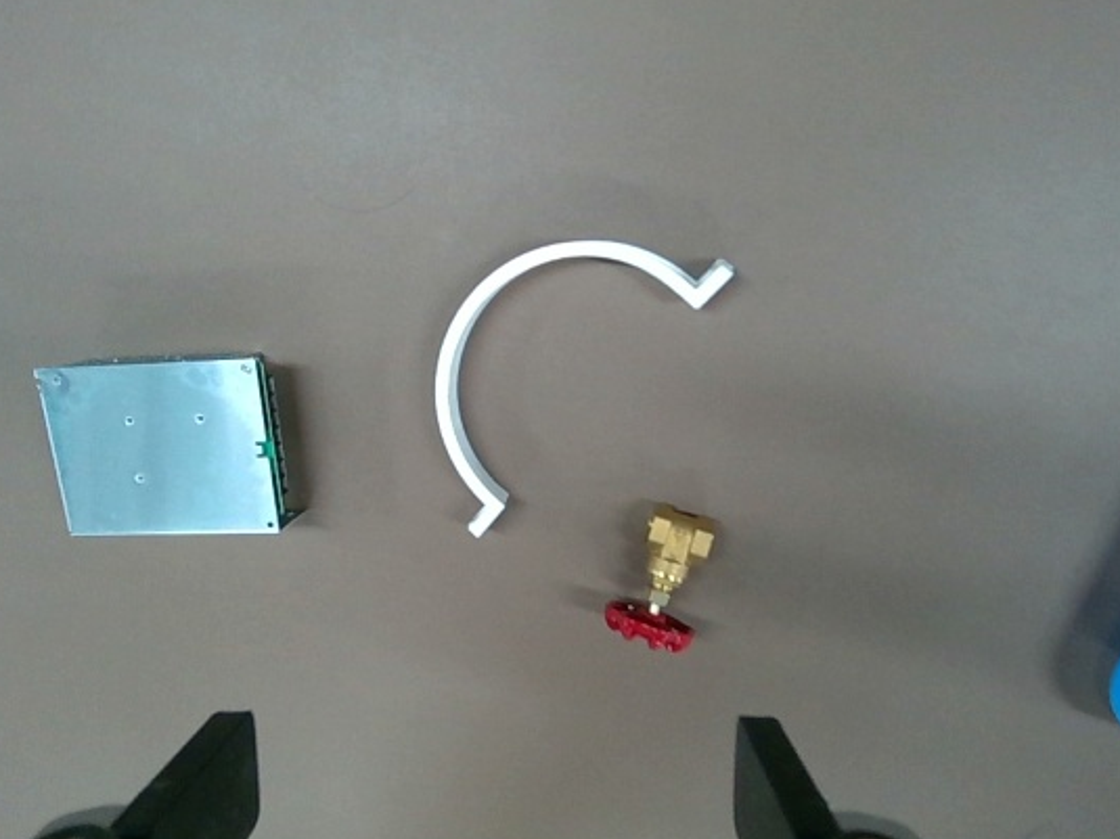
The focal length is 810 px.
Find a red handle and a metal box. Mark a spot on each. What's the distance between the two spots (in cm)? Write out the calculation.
Red handle: pixel (650, 626), depth ≈ 43.4 cm
Metal box: pixel (170, 444), depth ≈ 44.5 cm
Gap across the image ≈ 28.0 cm
Depth gap = 44.5 - 43.4 = 1.1 cm
Distance = sqrt(gap across the image^2 + depth gap^2) = sqrt(28.0^2 + 1.1^2) = 28.0 cm
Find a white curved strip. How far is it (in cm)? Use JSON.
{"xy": [461, 331], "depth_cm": 42.9}
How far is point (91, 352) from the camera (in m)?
0.477
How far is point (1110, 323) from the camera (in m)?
0.414
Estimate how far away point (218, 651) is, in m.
0.519
